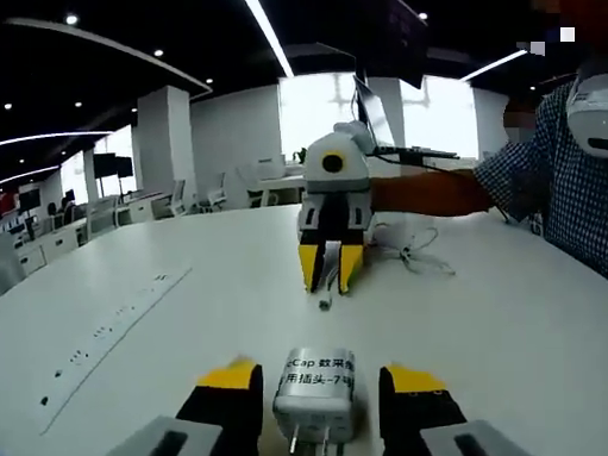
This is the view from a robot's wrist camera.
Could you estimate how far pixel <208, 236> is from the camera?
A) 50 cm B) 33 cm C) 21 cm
A
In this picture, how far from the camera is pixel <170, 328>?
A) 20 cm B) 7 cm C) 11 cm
A
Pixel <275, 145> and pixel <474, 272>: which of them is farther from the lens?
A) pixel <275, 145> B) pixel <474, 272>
A
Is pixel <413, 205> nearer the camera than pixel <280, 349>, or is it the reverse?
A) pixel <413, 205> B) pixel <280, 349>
B
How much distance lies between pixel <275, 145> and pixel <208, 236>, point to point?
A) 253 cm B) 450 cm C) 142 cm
B
